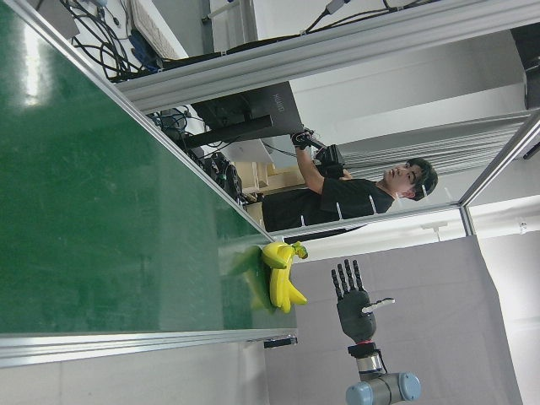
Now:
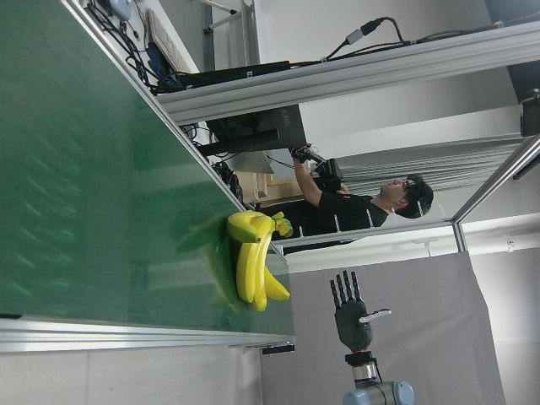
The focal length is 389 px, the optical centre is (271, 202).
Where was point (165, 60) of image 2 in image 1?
[150, 47]
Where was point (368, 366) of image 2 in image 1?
[372, 358]
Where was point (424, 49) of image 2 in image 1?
[412, 15]
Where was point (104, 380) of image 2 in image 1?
[81, 385]
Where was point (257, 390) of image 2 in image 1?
[262, 384]
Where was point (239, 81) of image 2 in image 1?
[212, 60]
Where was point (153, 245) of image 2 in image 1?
[105, 242]
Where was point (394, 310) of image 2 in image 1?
[400, 298]
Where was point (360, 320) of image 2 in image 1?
[363, 310]
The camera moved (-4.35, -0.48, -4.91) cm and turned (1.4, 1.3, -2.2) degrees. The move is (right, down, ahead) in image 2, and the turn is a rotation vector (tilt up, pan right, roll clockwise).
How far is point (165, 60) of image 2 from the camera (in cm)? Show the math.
Match in image 1: (150, 47)
Lens distortion: small
With the camera's turn undone = (150, 47) rotated by (-1.4, -1.3, 2.2) degrees = (147, 52)
Parallax in x = 147 − 165 = -18 px
Pixels from centre = 147 − 271 = -124 px
Depth = (focal length × move right − pixels from centre × move ahead) / parallax = (389 × (-4.35) − (-124) × (-4.91)) / (-18) = (-1692.15 − 608.84) / (-18) = -2300.99 / (-18) = 127.8 cm
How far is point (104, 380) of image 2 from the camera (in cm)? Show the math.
Match in image 1: (81, 385)
Lens distortion: small
With the camera's turn undone = (81, 385) rotated by (-1.4, -1.3, 2.2) degrees = (60, 391)
Parallax in x = 60 − 104 = -44 px
Pixels from centre = 60 − 271 = -211 px
Depth = (focal length × move right − pixels from centre × move ahead) / parallax = (389 × (-4.35) − (-211) × (-4.91)) / (-44) = (-1692.15 − 1036.01) / (-44) = -2728.16 / (-44) = 62.0 cm
